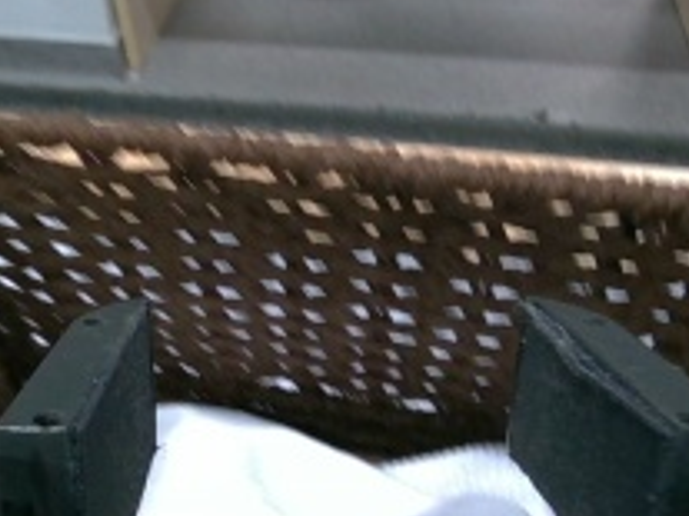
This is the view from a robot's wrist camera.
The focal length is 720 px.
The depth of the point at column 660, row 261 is 18.1cm.
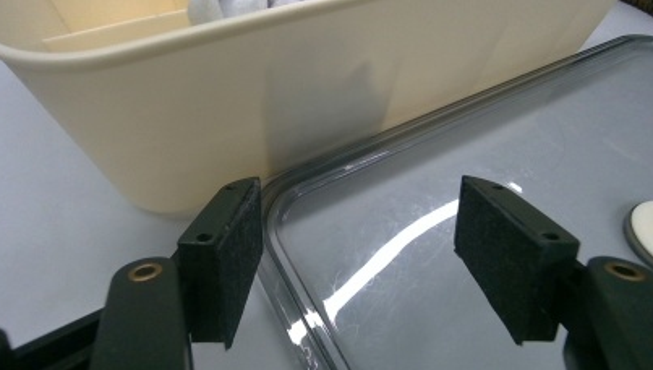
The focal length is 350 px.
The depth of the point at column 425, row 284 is 12.7cm.
